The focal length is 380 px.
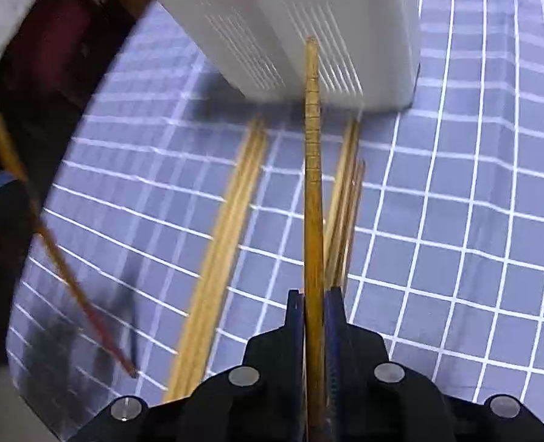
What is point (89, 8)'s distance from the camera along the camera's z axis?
3.814 ft

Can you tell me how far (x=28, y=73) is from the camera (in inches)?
40.45

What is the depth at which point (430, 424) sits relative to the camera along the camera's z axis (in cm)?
6.2

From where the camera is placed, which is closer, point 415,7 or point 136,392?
point 415,7

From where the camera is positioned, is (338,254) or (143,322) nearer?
(338,254)

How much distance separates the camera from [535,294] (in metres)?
0.157

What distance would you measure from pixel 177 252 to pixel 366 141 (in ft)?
0.481

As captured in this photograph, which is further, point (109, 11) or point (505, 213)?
point (109, 11)

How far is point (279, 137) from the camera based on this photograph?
25.2 centimetres

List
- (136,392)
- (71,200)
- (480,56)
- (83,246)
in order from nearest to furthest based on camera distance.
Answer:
(480,56)
(136,392)
(83,246)
(71,200)

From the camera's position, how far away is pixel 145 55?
36.4 cm

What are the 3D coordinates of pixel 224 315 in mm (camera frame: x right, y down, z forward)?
(-30, 59, 227)

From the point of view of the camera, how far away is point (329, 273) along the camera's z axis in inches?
8.11

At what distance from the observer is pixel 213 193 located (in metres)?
0.260

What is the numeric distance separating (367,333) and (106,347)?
235 mm

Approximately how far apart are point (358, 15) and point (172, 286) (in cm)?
20.2

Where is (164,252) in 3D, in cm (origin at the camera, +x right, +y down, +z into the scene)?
(-7.7, 2.3, 26.2)

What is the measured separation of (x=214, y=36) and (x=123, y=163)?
0.157 m

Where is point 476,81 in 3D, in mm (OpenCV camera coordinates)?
(131, -91, 205)

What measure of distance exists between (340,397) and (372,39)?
0.529 ft

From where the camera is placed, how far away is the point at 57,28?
1.059 metres

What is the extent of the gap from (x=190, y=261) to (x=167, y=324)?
4.6cm

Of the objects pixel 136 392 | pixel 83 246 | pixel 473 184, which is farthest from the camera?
pixel 83 246
